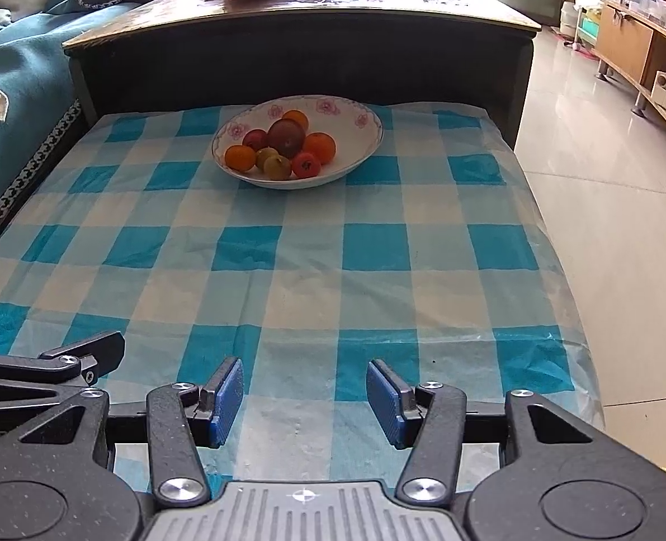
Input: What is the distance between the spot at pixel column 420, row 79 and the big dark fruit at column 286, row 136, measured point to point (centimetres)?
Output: 19.8 cm
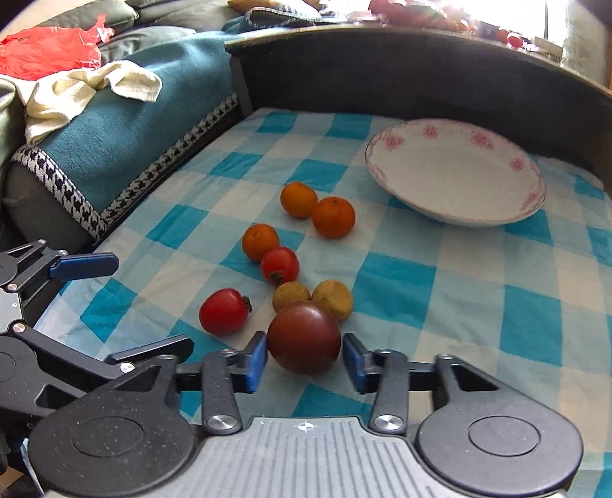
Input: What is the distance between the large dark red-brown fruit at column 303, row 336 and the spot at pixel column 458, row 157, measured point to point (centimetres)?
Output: 25.6 cm
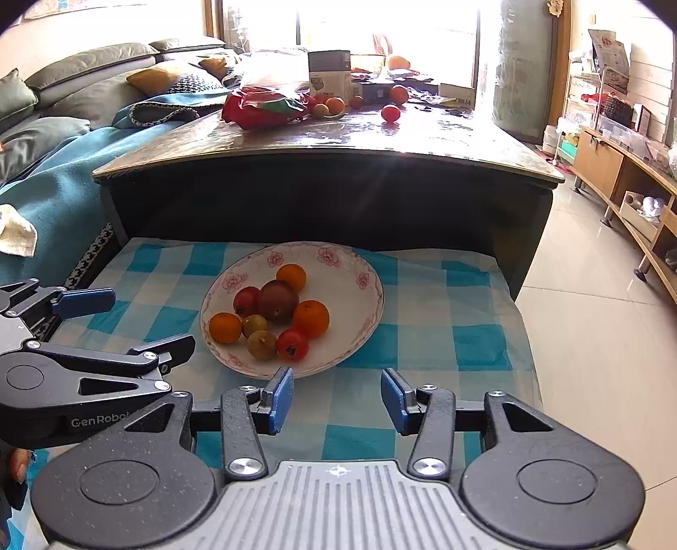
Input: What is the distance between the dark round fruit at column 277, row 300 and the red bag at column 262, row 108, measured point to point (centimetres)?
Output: 25.1 cm
